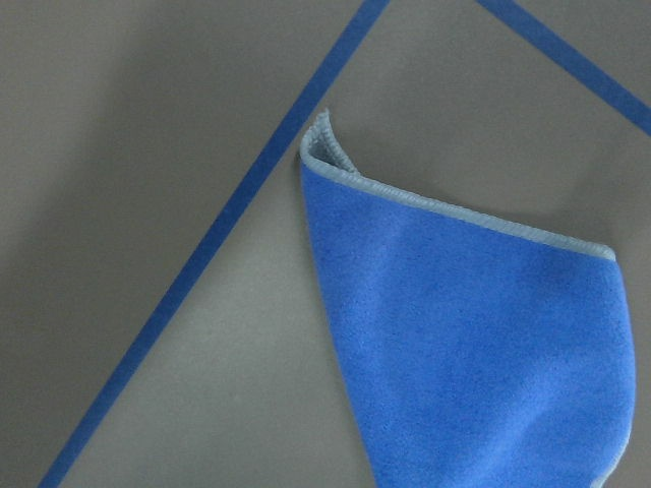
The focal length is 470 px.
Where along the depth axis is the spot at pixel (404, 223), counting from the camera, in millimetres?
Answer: 229mm
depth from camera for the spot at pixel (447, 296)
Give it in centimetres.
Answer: 24.0cm
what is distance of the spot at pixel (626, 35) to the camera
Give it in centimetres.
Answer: 22.3cm
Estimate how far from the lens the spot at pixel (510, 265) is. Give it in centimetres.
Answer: 23.7cm
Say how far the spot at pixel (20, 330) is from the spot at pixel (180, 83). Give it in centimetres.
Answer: 16.3cm
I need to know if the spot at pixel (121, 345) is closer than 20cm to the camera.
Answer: no
